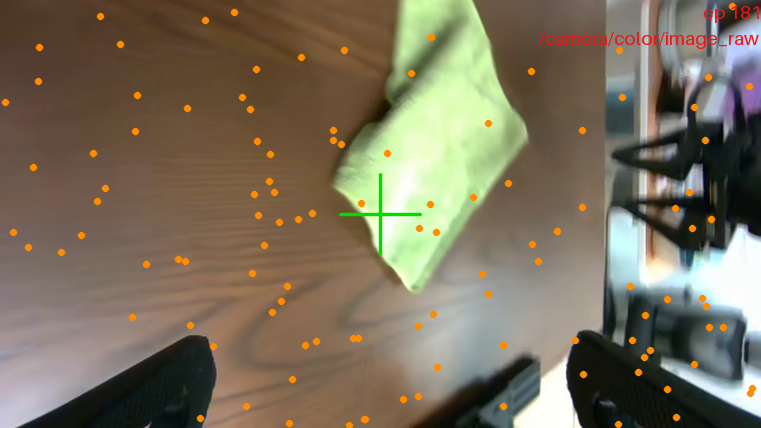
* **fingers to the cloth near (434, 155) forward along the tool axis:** 341 millimeters
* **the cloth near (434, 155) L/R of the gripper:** right
